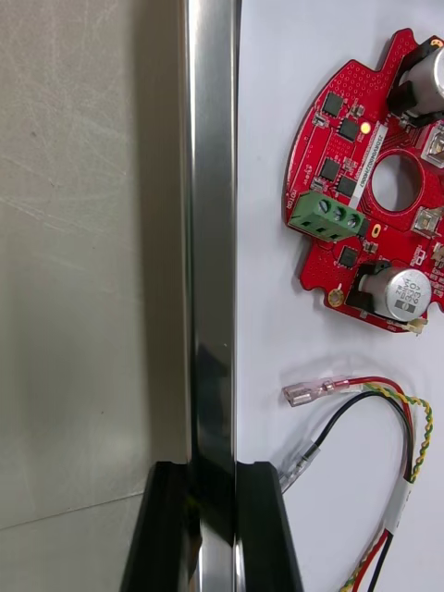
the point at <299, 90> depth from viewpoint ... 4.4 in.
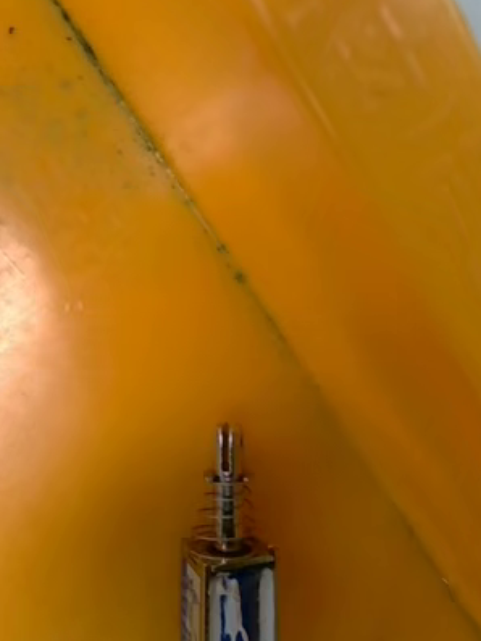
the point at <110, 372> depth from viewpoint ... 4.8 in.
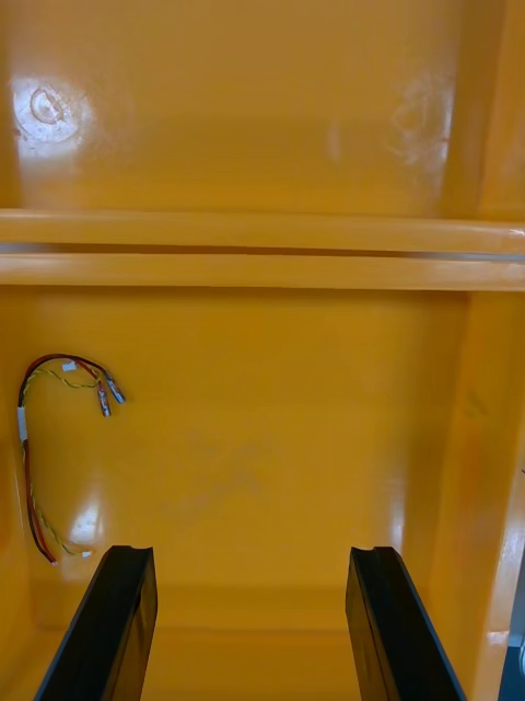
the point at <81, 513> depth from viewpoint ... 12.0 in.
